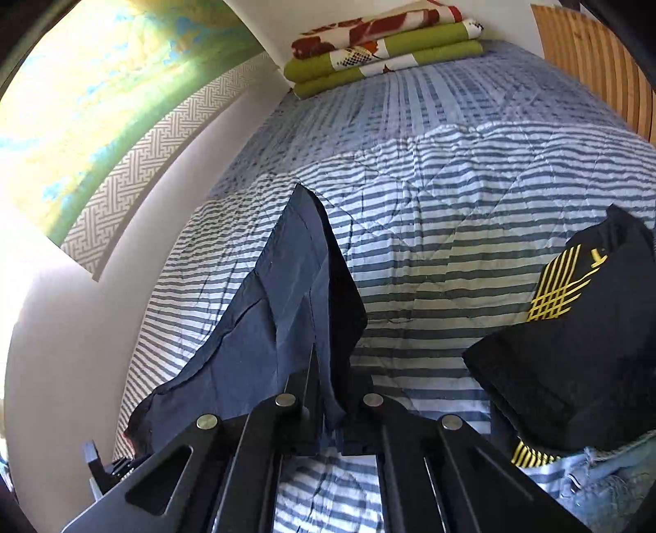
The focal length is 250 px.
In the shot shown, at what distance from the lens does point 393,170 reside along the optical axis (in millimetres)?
373

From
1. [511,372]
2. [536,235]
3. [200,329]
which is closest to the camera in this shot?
[511,372]

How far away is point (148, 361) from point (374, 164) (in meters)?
0.67

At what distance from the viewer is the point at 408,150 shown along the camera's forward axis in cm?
38.5

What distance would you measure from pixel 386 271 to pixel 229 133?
0.95m

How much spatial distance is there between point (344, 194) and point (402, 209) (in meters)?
0.12

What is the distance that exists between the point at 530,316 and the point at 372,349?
0.522 ft

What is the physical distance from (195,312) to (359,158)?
44.7 cm

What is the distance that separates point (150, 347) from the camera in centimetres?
51.2

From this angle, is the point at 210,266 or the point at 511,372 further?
the point at 210,266

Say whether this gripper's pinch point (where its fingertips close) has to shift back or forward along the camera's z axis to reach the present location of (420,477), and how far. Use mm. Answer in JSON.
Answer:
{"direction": "back", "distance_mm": 85}

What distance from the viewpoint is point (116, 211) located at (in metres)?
0.51

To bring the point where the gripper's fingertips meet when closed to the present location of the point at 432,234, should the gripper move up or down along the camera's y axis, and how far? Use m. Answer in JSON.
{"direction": "up", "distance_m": 0.092}

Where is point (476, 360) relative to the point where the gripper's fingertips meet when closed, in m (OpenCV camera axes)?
(0.118, 0.027, 0.043)

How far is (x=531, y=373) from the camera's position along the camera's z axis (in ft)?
0.47

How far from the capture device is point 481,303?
20.9cm

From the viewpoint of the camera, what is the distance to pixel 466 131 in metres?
0.34

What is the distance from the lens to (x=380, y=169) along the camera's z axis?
394 millimetres

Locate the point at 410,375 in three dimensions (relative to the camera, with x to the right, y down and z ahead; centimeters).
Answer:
(7.6, 8.7, 21.4)

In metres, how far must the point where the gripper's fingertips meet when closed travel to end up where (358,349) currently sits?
0.13

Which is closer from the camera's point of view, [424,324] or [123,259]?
[424,324]

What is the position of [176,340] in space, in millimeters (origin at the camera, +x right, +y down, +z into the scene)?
(-317, 123, 452)

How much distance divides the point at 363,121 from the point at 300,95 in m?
0.62

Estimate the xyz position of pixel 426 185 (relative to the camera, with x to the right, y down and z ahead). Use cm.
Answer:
(13.8, -13.5, 31.8)

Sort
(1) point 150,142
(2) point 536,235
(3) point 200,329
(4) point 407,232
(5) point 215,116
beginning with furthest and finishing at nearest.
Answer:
1. (5) point 215,116
2. (1) point 150,142
3. (3) point 200,329
4. (4) point 407,232
5. (2) point 536,235

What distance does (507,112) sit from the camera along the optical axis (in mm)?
328
